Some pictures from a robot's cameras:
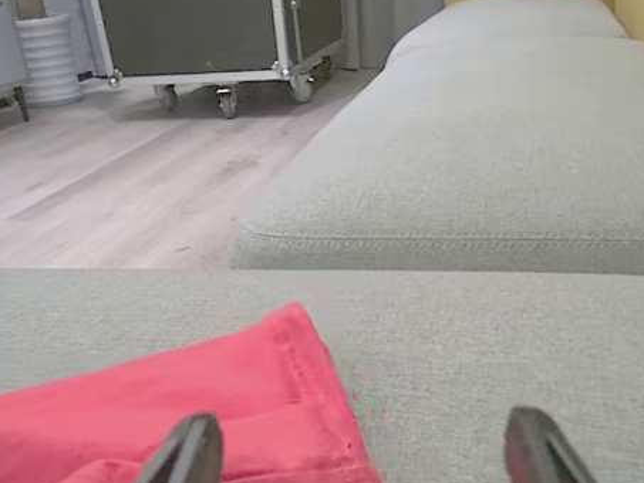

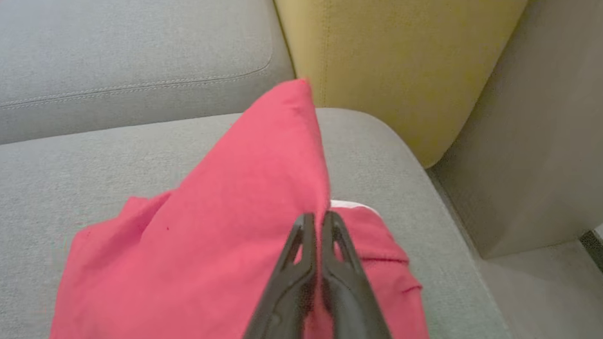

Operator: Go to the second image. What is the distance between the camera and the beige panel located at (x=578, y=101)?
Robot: 39.8 cm
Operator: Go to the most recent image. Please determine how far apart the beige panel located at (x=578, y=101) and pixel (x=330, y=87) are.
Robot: 33.0 cm
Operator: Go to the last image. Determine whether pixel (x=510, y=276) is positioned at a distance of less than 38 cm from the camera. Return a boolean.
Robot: False
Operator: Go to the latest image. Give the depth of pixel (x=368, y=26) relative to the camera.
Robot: 40.7 cm
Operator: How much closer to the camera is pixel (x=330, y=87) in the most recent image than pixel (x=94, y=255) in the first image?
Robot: 110.0 cm
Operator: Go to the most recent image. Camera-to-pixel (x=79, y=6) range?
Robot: 55.8 cm
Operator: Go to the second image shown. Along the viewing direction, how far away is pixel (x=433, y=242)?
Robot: 23.0 cm
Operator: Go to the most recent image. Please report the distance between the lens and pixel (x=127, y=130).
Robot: 36.9 cm
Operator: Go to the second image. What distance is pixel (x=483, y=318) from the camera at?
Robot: 18.7 cm
